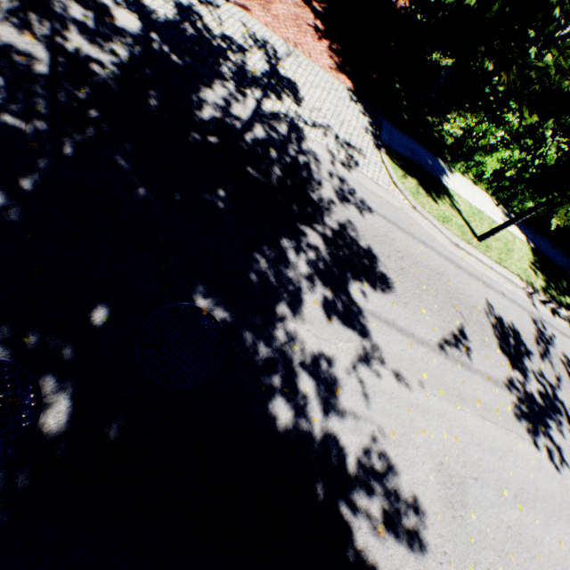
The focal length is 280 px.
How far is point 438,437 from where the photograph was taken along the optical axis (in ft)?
16.7

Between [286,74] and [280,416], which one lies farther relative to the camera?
[286,74]

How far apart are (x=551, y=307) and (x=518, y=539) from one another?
668 cm

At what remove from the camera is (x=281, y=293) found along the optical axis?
4906mm

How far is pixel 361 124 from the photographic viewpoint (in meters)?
8.17

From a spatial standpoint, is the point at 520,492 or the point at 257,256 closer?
the point at 257,256

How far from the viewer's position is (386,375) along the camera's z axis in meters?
5.14

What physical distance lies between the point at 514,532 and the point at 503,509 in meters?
0.34

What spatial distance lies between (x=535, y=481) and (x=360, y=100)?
10.5 meters

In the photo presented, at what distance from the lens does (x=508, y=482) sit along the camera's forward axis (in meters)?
5.33

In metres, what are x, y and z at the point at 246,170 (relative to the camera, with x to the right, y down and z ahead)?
(-0.77, -2.28, 5.67)

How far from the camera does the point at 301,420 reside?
420cm

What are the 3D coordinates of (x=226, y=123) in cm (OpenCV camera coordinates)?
(-122, -338, 596)

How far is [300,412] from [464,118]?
478 inches

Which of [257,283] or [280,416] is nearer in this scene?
[280,416]

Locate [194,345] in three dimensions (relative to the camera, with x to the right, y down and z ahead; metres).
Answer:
(-1.27, 0.84, 3.99)

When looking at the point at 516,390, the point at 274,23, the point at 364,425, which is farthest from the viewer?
the point at 274,23

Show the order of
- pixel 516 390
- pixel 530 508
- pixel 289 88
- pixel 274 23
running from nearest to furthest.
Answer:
pixel 530 508
pixel 516 390
pixel 289 88
pixel 274 23

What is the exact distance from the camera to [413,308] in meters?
6.12

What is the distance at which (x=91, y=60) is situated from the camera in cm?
517

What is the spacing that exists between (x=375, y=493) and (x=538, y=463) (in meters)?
4.22

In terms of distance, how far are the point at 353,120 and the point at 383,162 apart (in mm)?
1515

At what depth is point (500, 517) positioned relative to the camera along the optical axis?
4957 mm
